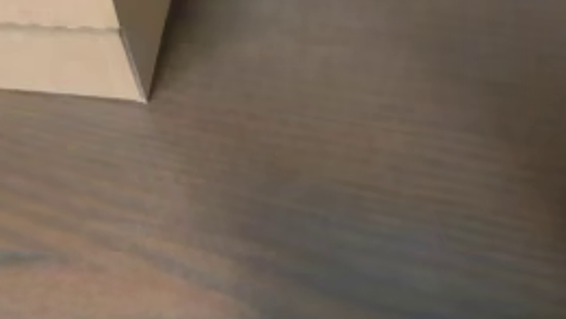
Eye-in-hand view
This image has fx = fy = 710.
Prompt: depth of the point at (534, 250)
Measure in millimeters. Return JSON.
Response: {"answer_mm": 281}

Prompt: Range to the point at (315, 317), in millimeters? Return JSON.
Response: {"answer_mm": 269}

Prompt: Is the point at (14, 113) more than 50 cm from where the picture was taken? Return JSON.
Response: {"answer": false}

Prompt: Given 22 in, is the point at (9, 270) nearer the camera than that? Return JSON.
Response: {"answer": true}

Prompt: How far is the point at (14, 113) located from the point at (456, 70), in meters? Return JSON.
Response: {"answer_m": 0.191}

